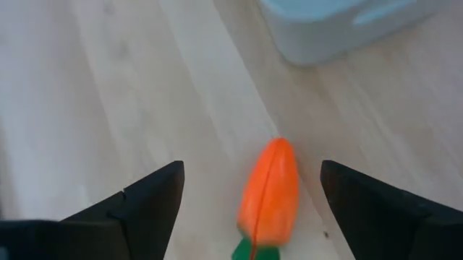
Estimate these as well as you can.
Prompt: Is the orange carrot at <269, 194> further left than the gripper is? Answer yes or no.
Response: No

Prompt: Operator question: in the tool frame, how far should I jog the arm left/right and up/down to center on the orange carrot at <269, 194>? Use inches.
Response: Move 0.5 inches right and 1.4 inches down.

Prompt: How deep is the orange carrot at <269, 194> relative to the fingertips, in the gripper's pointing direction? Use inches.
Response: 1.3 inches more.

